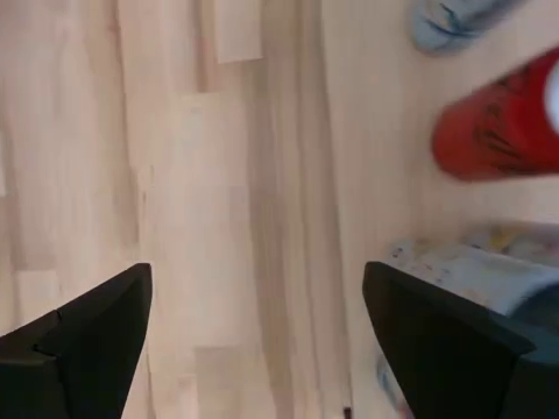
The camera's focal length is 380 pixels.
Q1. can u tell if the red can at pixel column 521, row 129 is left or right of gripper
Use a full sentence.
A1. Relative to the gripper, the red can at pixel column 521, row 129 is on the right.

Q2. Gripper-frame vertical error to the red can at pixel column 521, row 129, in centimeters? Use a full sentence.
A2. The gripper's vertical error to the red can at pixel column 521, row 129, expressed in its own frame, is 2.9 centimeters up.

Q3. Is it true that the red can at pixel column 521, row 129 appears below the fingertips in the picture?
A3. No.

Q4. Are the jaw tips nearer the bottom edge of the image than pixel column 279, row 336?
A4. No.

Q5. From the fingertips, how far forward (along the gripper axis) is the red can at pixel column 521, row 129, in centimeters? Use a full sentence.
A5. For the fingertips to be even with the red can at pixel column 521, row 129, the arm must advance 9.1 centimeters.

